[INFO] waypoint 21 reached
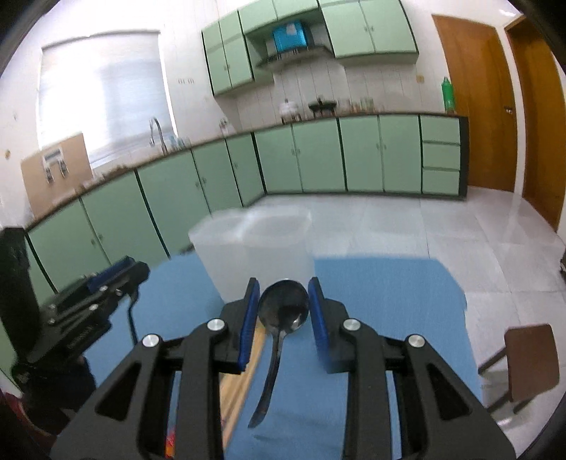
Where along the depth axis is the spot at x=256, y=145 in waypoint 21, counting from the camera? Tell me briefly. Looks like 219.8 cm.
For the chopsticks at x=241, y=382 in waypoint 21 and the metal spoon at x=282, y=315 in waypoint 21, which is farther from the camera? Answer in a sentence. The chopsticks, it's more distant.
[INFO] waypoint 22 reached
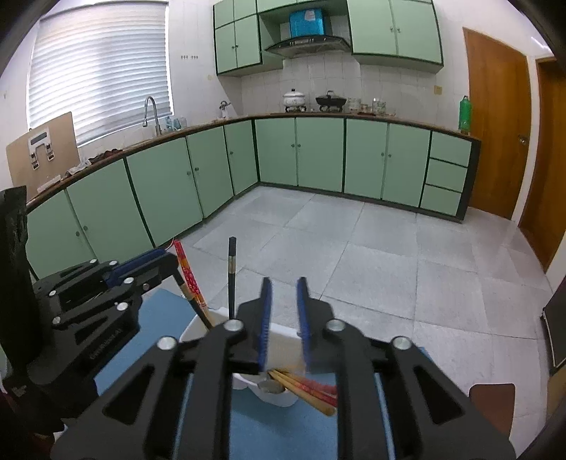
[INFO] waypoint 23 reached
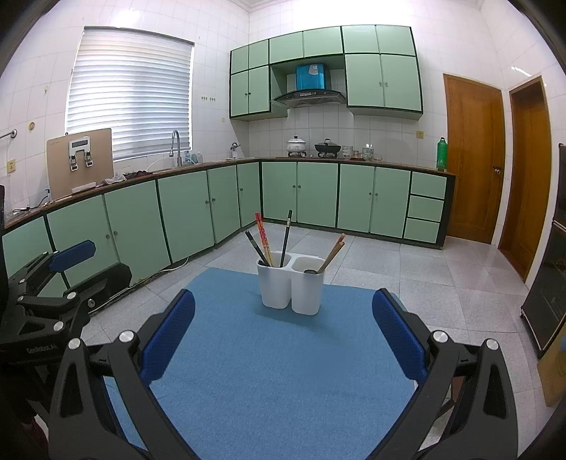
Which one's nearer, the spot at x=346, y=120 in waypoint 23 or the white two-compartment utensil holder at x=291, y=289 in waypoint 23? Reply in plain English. Should be the white two-compartment utensil holder at x=291, y=289 in waypoint 23.
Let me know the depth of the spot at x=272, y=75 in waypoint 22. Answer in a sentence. The spot at x=272, y=75 in waypoint 22 sits about 209.7 cm away.
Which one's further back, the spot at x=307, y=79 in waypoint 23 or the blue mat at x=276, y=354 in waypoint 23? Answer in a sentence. I'd go with the spot at x=307, y=79 in waypoint 23.
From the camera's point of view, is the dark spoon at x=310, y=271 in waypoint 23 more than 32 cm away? Yes
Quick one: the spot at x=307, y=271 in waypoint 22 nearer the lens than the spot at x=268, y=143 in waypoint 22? Yes
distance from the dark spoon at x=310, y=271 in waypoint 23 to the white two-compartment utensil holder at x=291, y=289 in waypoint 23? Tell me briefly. Around 8.0 cm, point to point.
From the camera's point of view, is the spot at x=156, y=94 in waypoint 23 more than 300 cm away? No
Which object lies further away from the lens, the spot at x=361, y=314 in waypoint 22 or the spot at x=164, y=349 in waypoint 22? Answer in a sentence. The spot at x=361, y=314 in waypoint 22 is the farther one.
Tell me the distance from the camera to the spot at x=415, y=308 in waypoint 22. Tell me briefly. 89.6 cm.
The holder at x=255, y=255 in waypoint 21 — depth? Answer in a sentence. The camera is 22.3 cm from the holder at x=255, y=255 in waypoint 21.
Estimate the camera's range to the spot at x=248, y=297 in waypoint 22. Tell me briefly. Close to 106.8 cm.
